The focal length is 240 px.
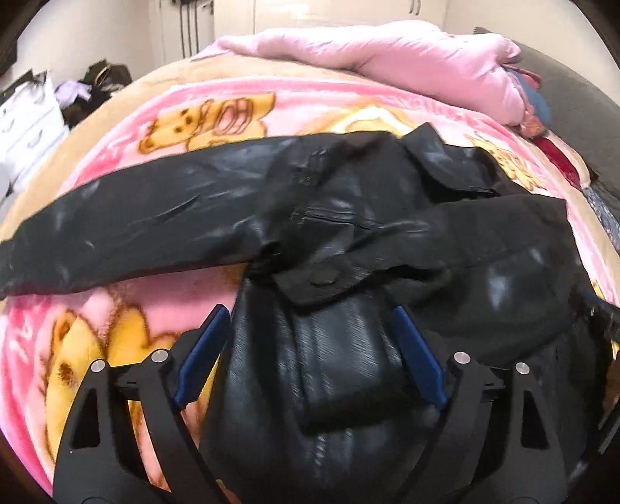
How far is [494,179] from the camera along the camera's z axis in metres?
0.25

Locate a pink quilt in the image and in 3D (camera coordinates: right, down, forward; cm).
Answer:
(386,57), at (25.1, -61.7, 56.7)

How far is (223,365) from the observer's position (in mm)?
113

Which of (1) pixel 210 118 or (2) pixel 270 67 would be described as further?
(2) pixel 270 67

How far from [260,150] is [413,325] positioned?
0.21m

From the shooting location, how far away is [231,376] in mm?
108

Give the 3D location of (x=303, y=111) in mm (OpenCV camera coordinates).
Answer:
(-10, -221, 346)

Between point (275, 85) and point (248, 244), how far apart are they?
1.535 feet

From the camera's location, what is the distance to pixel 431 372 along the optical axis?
65 millimetres

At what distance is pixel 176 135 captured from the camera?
0.29 metres

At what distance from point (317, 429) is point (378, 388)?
0.04 m

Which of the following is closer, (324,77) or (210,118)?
(210,118)

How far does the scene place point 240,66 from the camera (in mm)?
703

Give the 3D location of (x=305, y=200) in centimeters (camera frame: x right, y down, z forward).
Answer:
(-0.3, -3.7, 18.7)

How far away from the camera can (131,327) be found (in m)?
0.13

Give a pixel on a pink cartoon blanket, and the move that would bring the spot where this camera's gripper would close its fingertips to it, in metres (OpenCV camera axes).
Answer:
(163,294), offset (-0.107, -0.001, 0.019)

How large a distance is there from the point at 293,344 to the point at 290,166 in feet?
0.49

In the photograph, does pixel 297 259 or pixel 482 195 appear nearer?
pixel 297 259

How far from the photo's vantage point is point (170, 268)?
13.8cm

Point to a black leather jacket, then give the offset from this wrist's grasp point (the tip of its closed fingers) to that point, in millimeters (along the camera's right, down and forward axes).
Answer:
(349, 217), offset (32, -59, 61)
